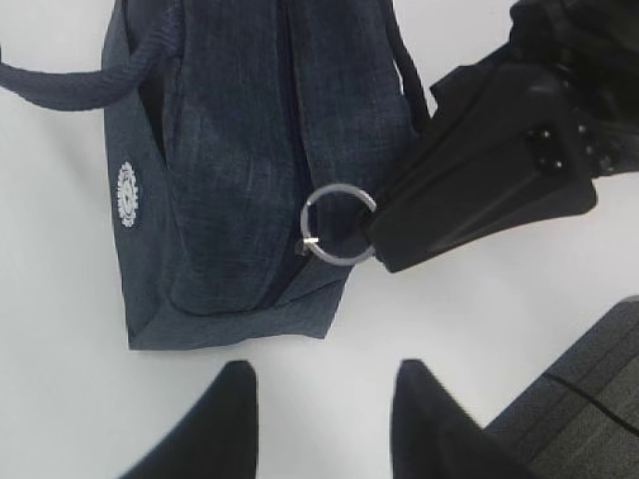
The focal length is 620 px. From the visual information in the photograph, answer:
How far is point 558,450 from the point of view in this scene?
1212mm

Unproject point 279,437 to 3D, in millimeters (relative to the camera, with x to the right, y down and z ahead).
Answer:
(-24, 120, 376)

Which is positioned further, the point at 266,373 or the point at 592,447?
the point at 592,447

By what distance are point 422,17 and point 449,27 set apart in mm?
24

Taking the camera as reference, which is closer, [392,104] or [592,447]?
[392,104]

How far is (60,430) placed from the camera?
354 millimetres

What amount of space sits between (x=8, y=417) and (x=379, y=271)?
9.60 inches

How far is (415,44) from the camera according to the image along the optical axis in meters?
0.52

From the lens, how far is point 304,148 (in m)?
0.24

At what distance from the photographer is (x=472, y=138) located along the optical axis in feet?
0.69

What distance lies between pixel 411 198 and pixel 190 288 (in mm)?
103

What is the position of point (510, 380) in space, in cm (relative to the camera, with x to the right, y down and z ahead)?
(12.9, 9.5, 42.3)

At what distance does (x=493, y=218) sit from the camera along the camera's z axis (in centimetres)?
21.1

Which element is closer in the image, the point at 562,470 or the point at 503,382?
the point at 503,382

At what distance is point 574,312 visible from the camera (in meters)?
0.45

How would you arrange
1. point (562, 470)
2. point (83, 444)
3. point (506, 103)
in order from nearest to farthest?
point (506, 103) < point (83, 444) < point (562, 470)

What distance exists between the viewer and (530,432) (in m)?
1.22

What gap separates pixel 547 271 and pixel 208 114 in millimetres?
317

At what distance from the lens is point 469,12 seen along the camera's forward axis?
54.6 centimetres

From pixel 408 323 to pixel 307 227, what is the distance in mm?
198

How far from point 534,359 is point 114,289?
0.28m

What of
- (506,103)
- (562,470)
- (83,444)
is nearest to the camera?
(506,103)

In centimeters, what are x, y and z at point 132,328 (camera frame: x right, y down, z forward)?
(-10.5, 5.0, 35.0)
